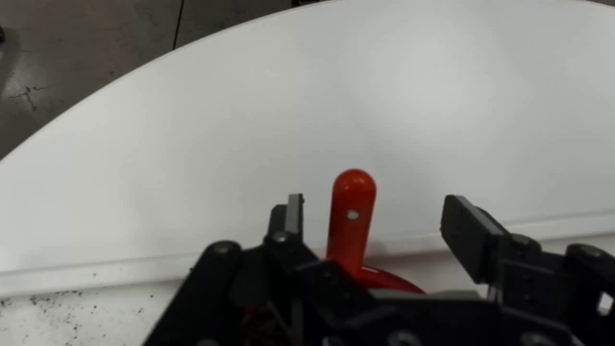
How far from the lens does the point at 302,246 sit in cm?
11.9

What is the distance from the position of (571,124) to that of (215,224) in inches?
9.95

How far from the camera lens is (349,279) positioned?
0.094 meters

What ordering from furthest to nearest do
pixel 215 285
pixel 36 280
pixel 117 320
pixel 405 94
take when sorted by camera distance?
1. pixel 405 94
2. pixel 117 320
3. pixel 36 280
4. pixel 215 285

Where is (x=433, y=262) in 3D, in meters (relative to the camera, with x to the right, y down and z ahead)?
(0.082, 0.058, 0.229)

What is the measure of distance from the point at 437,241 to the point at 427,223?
1.26 inches

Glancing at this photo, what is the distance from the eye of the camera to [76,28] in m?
0.942

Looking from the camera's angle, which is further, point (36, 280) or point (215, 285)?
point (36, 280)

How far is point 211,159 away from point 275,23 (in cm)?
9.9

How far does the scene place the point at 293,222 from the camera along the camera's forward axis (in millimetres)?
135

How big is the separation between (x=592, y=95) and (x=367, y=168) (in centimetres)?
16.9

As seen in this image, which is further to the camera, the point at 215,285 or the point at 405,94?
the point at 405,94

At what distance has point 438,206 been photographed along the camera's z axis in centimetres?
23.6

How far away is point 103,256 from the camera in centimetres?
21.7

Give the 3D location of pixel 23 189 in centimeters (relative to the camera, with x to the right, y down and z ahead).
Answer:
(-17.2, 1.0, 21.5)

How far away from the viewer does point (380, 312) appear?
7.9 cm

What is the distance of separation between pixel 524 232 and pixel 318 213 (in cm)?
12.6

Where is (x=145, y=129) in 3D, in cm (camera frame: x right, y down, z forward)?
(-10.2, -2.8, 22.3)

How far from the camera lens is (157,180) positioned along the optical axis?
0.729 ft

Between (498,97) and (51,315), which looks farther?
(498,97)

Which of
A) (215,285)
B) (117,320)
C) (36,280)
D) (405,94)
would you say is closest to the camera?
(215,285)

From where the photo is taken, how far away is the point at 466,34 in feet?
0.799

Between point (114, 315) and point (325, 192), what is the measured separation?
5.74 inches
